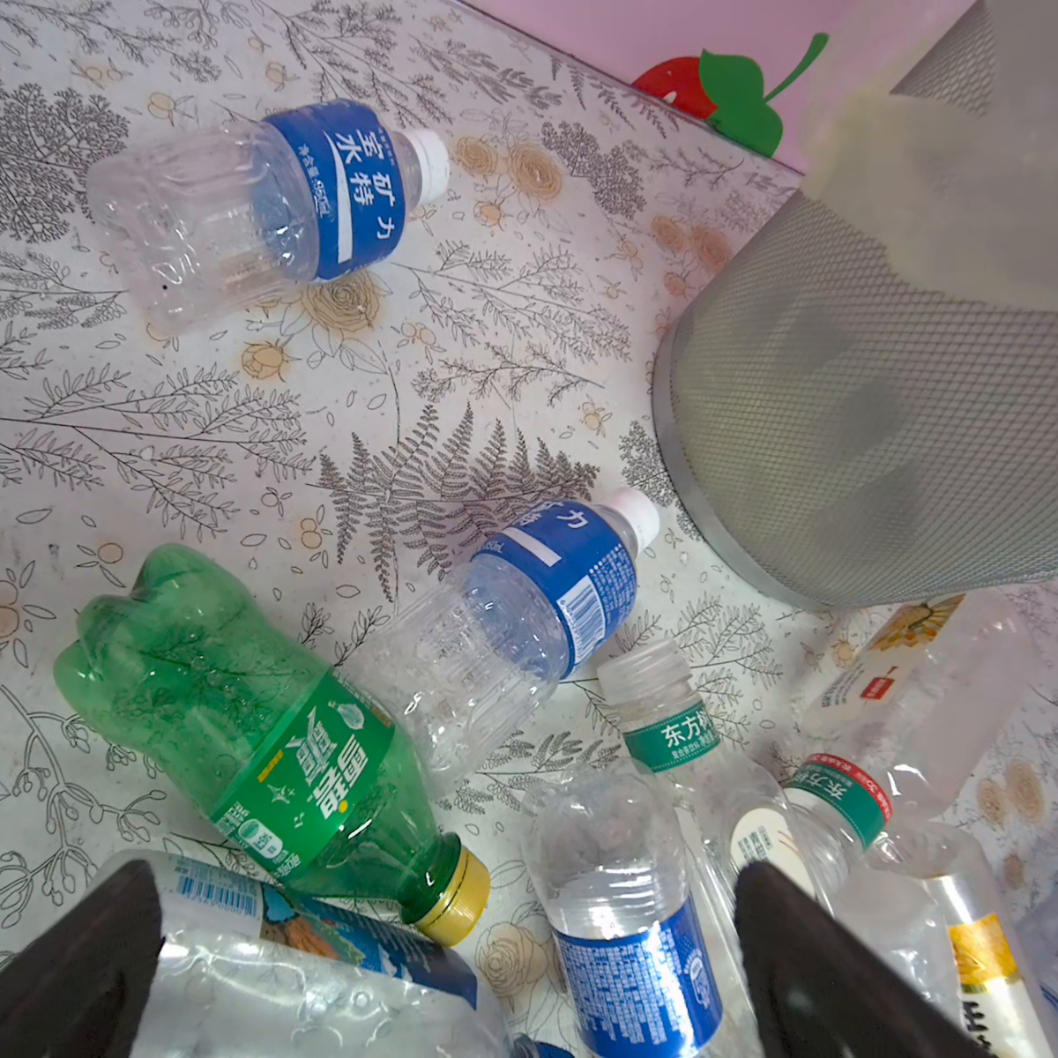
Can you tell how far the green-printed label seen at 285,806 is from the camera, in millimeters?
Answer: It's about 181 mm away.
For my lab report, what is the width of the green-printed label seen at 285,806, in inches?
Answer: Roughly 1.3 in.
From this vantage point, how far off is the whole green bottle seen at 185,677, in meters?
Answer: The depth is 0.184 m.
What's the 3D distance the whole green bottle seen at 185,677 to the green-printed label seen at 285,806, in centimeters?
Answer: About 4.8 cm apart.
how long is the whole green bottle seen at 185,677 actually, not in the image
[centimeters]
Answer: I make the whole green bottle seen at 185,677 about 16.1 cm.
